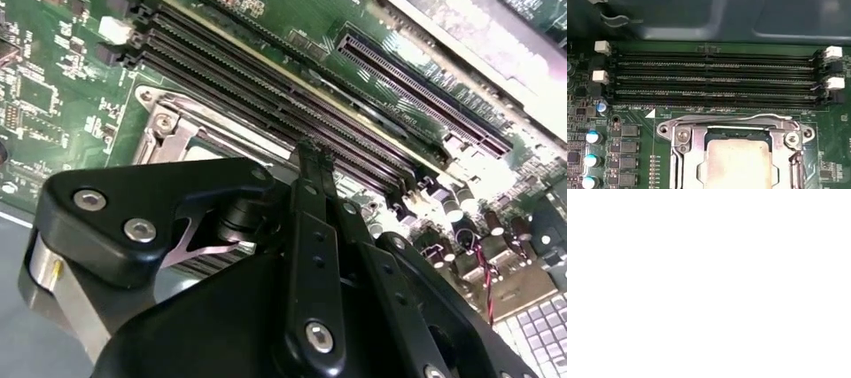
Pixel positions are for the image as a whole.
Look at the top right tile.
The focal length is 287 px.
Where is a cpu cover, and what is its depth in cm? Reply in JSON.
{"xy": [692, 168], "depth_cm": 17.7}
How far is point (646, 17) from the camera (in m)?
0.18
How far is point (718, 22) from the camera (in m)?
0.18
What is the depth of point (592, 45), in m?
0.20
